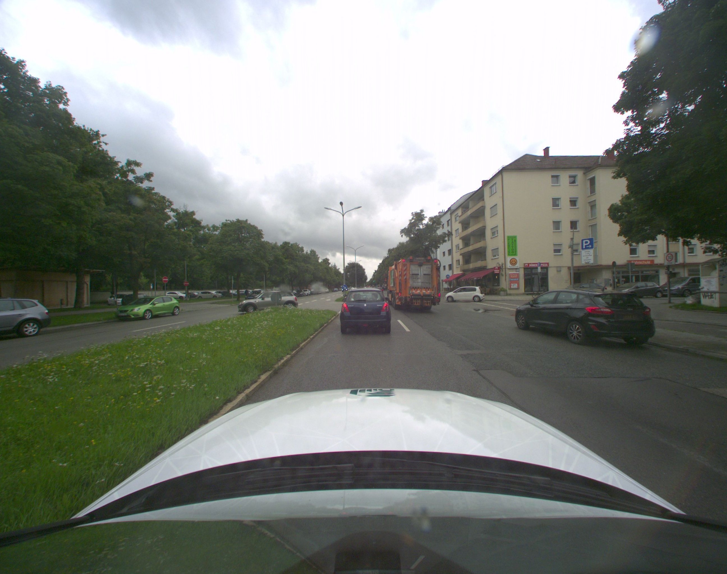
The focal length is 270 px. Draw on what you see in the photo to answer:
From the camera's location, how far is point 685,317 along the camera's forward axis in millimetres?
9958

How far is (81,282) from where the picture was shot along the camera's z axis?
23.8 m

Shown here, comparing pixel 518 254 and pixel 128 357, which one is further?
pixel 518 254

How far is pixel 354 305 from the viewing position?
8728 mm

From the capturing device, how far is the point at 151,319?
17481 mm

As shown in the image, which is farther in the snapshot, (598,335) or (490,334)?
(490,334)

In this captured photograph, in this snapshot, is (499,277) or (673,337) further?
(499,277)

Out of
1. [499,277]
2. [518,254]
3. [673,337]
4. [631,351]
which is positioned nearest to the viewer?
[631,351]

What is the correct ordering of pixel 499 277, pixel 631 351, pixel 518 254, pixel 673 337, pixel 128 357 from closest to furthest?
pixel 128 357 < pixel 631 351 < pixel 673 337 < pixel 518 254 < pixel 499 277

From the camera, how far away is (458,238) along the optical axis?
48068 mm

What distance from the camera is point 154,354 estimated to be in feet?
17.1

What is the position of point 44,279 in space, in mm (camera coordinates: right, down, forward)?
(-29477, -544, 24723)

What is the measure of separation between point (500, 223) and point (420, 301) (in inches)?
951

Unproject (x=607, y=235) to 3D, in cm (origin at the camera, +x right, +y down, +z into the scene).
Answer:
(2666, -554, 3043)

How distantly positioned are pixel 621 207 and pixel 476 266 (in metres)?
23.5

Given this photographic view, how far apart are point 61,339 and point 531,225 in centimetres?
3865

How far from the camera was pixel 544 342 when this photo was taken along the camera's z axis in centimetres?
724

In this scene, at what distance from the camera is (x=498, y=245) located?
3406 centimetres

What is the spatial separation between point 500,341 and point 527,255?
29.4 meters

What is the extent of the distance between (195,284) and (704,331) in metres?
86.1

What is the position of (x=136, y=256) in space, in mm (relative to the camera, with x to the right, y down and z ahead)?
(-18011, -2226, 21082)

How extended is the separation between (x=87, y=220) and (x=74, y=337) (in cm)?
722

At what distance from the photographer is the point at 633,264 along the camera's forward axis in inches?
1080
